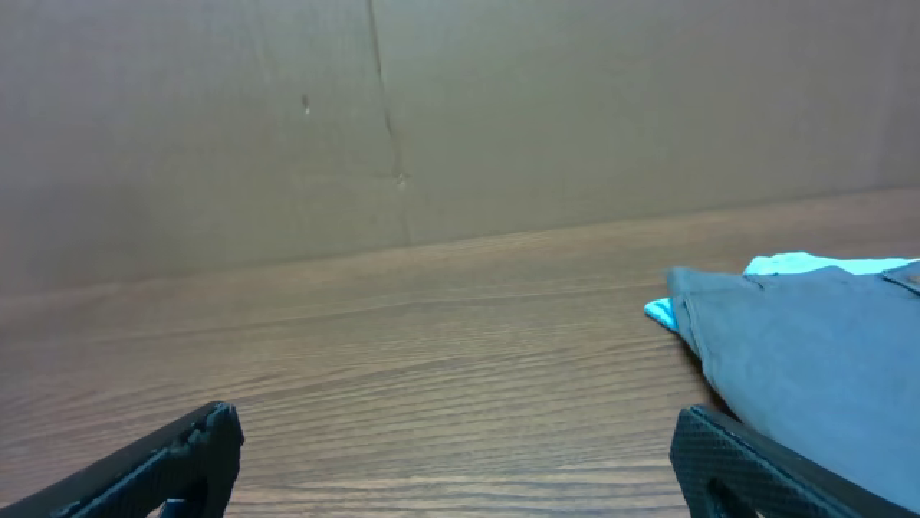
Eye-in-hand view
gap fingertips the grey garment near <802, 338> (cm):
31.9
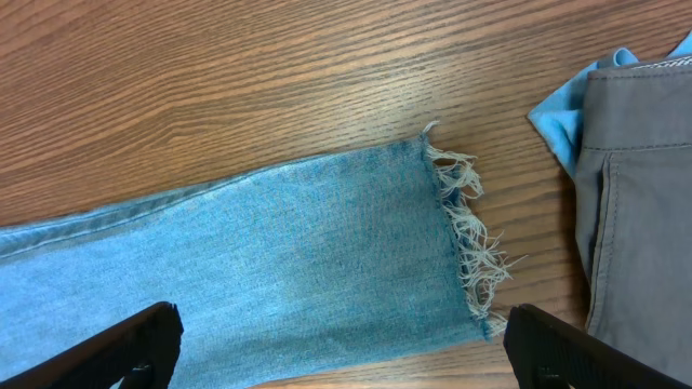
gap fingertips the grey garment near <633, 177> (cm):
16.0
